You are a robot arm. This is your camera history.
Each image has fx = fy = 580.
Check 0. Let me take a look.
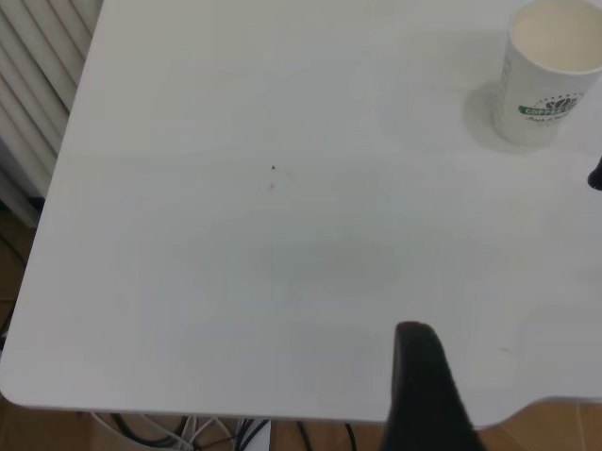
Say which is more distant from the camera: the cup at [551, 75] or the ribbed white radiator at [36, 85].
ribbed white radiator
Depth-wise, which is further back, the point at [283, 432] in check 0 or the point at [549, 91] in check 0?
point at [283, 432] in check 0
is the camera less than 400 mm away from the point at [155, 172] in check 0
No
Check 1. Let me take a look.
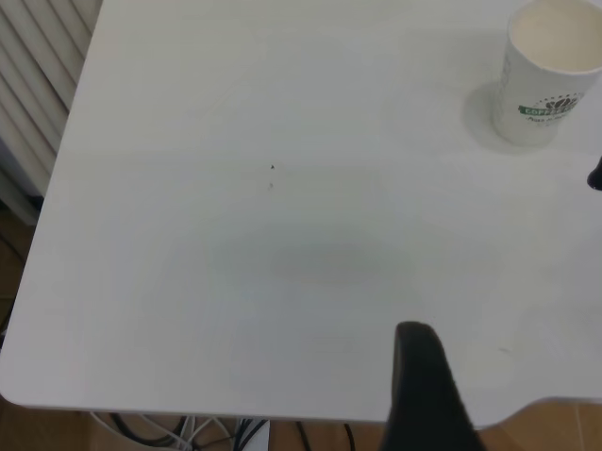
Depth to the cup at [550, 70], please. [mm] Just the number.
444
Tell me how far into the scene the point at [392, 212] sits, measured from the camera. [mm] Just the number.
519
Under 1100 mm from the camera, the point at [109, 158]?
Yes
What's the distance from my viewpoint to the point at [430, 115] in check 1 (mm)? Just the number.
566
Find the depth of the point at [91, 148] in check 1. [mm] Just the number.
567
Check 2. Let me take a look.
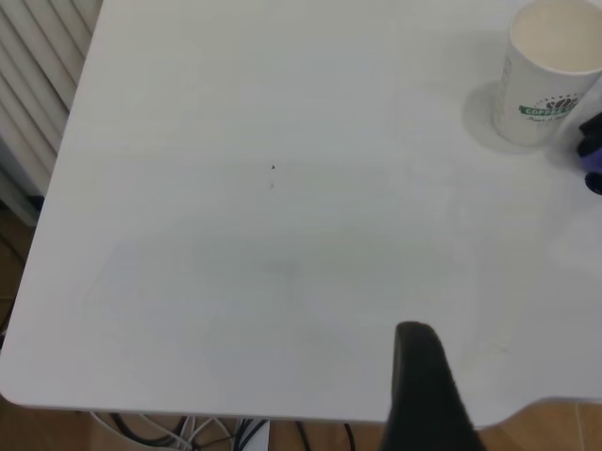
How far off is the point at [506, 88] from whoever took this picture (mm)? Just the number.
499
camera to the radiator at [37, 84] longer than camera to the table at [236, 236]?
Yes
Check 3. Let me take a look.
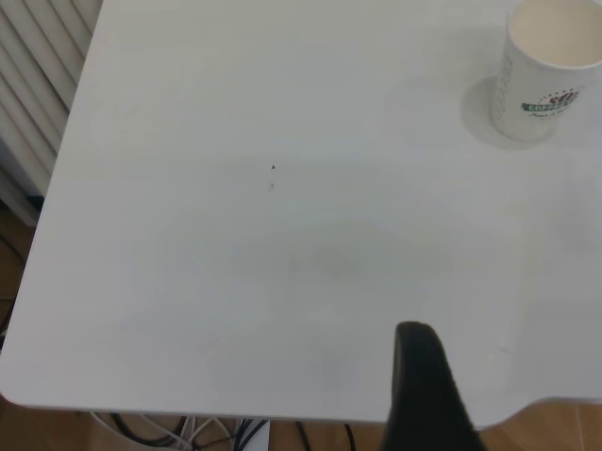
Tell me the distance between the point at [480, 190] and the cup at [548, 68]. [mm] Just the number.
122
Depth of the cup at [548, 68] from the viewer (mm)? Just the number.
443
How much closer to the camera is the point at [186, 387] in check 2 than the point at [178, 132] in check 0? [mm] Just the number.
114
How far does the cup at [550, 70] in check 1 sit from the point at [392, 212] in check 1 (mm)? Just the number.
169
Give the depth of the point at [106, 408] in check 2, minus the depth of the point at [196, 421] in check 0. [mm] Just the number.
-748
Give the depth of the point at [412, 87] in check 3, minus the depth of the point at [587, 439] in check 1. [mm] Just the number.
-537
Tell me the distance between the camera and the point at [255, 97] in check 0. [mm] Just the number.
587
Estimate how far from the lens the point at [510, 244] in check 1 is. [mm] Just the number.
498
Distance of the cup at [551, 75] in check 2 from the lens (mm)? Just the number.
449
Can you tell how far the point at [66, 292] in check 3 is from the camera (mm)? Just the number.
500
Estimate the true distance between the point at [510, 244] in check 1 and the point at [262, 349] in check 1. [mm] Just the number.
230
